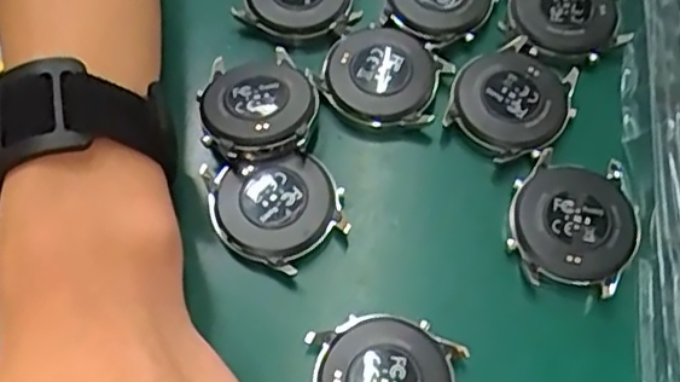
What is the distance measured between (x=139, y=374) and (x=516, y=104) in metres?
0.169

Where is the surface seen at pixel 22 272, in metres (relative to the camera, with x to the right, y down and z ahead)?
(-0.094, 0.024, 0.222)

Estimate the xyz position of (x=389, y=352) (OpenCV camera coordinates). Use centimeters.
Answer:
(1.6, 5.3, 24.6)

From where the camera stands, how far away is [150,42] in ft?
0.906

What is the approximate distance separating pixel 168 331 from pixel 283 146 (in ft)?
0.275

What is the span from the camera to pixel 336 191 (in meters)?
0.276

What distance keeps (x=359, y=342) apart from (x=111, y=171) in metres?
0.098

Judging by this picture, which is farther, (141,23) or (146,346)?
(141,23)

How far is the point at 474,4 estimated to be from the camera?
0.320 metres

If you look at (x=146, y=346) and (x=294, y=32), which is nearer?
(x=146, y=346)

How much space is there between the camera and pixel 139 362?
8.50 inches

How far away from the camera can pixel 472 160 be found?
0.292m

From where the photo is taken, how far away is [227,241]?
27.0 cm

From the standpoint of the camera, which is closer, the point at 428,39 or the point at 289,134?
the point at 289,134

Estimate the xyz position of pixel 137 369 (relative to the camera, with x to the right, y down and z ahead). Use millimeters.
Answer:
(-58, 51, 214)

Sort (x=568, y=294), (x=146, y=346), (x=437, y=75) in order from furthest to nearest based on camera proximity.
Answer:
(x=437, y=75)
(x=568, y=294)
(x=146, y=346)

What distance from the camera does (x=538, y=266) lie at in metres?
0.262

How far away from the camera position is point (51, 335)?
0.700 ft

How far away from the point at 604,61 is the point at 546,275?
0.102 metres

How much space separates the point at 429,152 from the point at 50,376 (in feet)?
0.530

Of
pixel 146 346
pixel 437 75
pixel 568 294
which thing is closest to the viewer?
pixel 146 346

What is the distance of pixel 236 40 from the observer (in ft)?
1.032

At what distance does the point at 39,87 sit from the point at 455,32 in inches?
6.39
